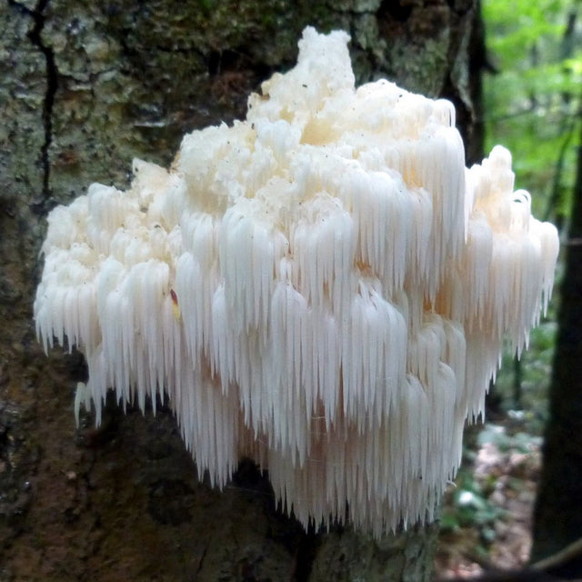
the lion's mane mushroom width, estimated (centimetres):
22.5
